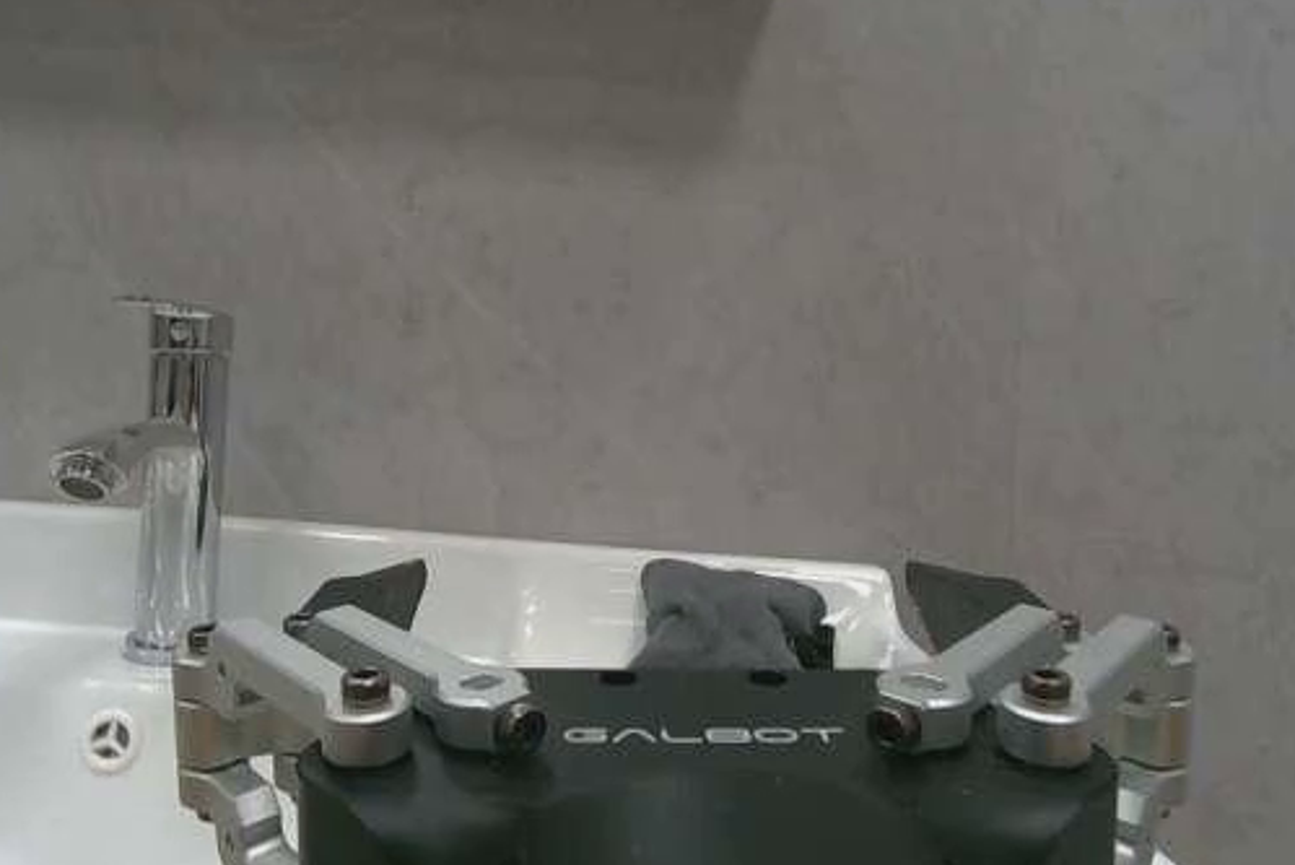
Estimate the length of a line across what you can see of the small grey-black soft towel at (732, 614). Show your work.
Real span ~ 9.5 cm
Opposite edges: (647, 614), (823, 614)
Apparent span = 823 - 647 = 176 px
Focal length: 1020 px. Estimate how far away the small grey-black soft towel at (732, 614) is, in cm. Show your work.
Distance from the camera = focal length * real span / apparent span = 1020 * 9.5 / 176 = 55.1 cm
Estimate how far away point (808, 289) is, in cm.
63.9
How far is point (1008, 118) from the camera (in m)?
0.64
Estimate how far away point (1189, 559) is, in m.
0.63
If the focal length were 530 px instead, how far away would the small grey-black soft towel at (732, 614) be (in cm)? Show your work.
Distance from the camera = focal length * real span / apparent span = 530 * 9.5 / 176 = 28.6 cm
